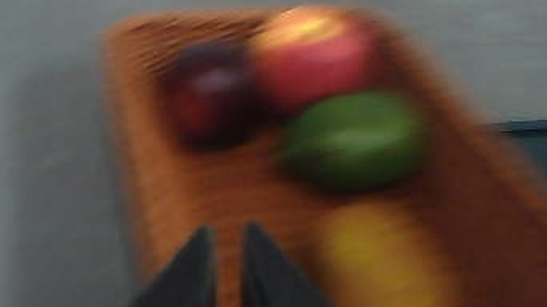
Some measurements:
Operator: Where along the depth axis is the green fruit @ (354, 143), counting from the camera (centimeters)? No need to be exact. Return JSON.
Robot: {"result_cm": 39}
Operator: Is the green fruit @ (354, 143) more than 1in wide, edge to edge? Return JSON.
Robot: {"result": true}
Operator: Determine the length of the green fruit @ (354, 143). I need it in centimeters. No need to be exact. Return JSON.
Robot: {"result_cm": 8}
